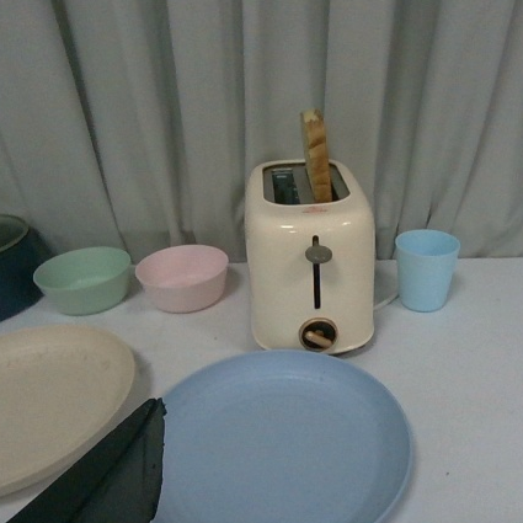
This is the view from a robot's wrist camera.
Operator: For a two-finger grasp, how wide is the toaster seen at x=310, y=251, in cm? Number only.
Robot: 12.6
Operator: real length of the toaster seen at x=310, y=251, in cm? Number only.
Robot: 18.6
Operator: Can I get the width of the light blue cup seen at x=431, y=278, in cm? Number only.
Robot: 6.5
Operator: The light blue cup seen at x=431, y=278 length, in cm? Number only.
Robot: 10.6
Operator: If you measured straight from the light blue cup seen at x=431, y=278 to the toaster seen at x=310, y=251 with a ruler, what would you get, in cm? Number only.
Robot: 20.0
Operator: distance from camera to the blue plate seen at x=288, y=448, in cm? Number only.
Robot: 41.7
